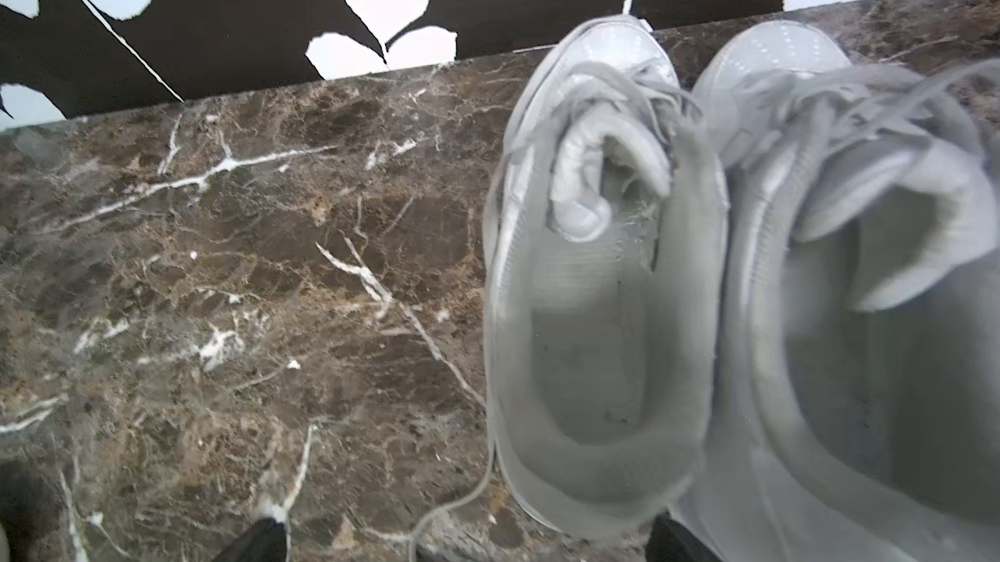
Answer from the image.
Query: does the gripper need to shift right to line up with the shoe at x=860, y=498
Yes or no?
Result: yes
